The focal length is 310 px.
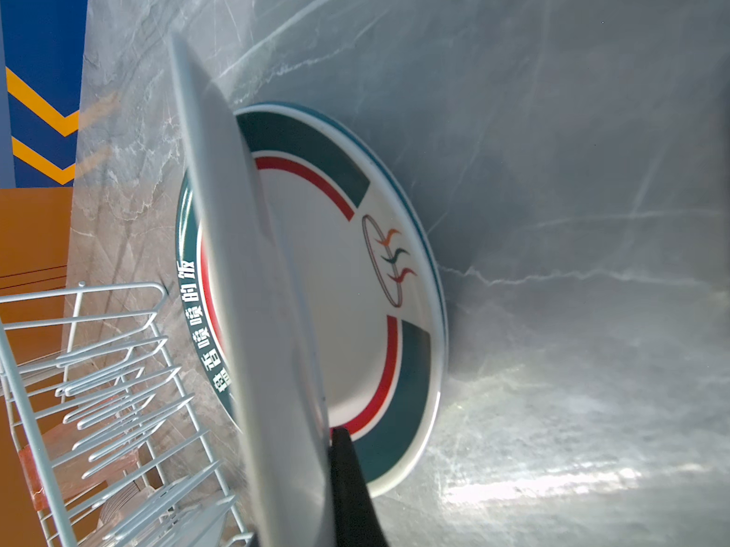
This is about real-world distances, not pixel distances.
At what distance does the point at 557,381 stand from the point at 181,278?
0.207 meters

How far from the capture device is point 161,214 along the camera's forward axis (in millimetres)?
246

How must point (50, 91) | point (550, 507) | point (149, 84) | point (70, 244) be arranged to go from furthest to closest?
point (70, 244), point (50, 91), point (149, 84), point (550, 507)

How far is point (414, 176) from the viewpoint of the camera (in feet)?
0.406

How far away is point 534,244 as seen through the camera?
0.108 metres

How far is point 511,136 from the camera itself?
10.5cm

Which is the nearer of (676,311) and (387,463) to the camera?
(676,311)

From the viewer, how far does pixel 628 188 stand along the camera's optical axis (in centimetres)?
9.4

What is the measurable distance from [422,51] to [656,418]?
12.9 cm

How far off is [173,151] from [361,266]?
18.4cm

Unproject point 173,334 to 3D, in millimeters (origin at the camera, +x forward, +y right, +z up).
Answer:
(281, -184, -55)

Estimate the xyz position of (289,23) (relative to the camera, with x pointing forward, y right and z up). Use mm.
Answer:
(139, -35, 108)

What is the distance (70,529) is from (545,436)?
0.692 feet

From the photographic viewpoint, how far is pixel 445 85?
111 millimetres

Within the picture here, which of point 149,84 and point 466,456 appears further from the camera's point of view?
point 149,84

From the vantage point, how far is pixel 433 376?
0.361 ft

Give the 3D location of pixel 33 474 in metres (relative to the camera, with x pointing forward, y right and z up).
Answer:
(0.278, -0.332, -0.189)

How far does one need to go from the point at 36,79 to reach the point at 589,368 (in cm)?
50.1

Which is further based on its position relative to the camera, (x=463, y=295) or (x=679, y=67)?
(x=463, y=295)

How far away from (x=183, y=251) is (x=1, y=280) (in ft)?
1.833

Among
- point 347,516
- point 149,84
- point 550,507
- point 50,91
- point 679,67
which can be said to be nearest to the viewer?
point 347,516

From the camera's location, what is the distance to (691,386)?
0.319 ft

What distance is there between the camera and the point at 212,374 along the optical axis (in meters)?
0.202
